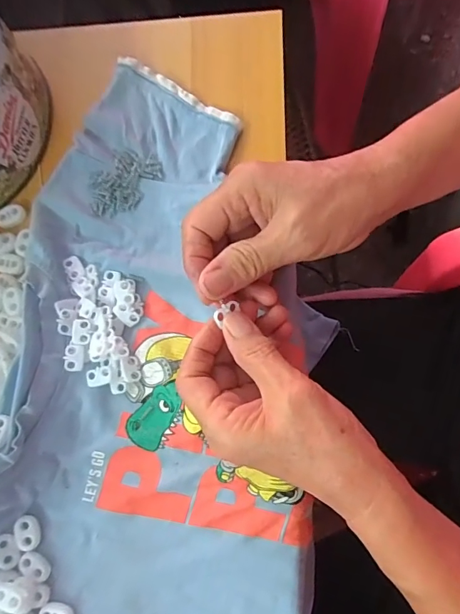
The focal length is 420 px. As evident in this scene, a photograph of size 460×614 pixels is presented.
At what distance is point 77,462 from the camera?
0.289 meters

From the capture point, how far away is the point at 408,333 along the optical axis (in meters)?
0.484

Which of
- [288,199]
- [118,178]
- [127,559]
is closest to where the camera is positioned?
[288,199]

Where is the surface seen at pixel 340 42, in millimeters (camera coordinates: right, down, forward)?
(187, -432, 766)

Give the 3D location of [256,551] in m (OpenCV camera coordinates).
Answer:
(0.017, 0.159, 0.254)

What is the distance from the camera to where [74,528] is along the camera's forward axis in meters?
0.278

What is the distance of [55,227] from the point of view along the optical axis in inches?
13.66

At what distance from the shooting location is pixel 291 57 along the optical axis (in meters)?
0.814

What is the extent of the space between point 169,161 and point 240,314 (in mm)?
157

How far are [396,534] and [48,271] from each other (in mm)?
285

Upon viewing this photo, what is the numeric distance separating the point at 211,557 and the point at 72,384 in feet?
0.493

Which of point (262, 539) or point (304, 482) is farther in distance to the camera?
point (262, 539)

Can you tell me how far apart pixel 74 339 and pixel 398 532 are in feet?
0.790

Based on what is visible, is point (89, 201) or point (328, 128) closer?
point (89, 201)

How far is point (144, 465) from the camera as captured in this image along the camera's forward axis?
0.928 ft

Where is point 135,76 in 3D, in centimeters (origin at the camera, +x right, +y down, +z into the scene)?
(-7.3, -17.8, 37.2)

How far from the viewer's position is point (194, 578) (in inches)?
10.16

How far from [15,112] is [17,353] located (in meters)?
0.173

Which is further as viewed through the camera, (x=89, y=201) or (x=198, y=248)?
(x=89, y=201)

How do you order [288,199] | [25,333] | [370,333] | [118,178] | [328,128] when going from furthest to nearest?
[328,128] → [370,333] → [118,178] → [25,333] → [288,199]

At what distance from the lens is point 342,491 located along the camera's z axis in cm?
20.8

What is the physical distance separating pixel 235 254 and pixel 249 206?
0.028 metres

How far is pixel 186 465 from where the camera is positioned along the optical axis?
27.9 cm
